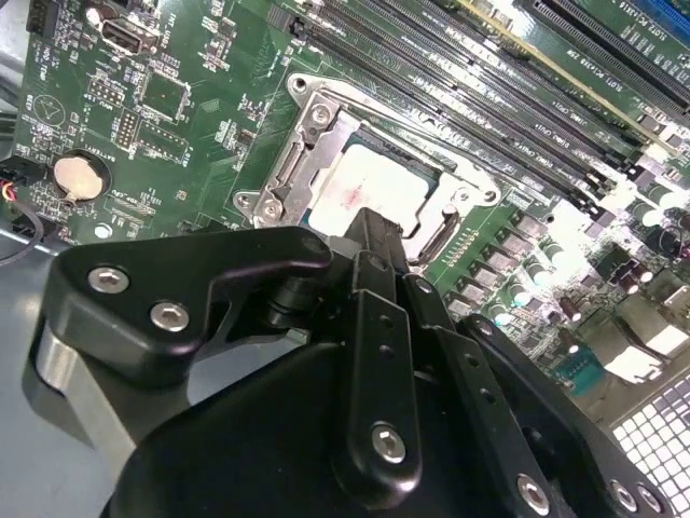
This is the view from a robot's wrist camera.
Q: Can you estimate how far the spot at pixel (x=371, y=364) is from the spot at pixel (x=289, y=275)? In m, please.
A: 0.035 meters
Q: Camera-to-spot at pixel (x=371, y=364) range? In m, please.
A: 0.080 meters
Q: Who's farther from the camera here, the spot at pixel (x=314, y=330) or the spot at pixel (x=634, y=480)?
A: The spot at pixel (x=314, y=330)
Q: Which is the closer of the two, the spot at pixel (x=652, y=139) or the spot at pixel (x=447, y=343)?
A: The spot at pixel (x=447, y=343)
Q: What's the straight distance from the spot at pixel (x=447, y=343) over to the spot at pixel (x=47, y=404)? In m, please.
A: 0.083 meters
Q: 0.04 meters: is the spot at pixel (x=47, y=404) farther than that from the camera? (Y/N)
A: Y
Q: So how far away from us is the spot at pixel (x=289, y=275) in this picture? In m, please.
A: 0.106 meters
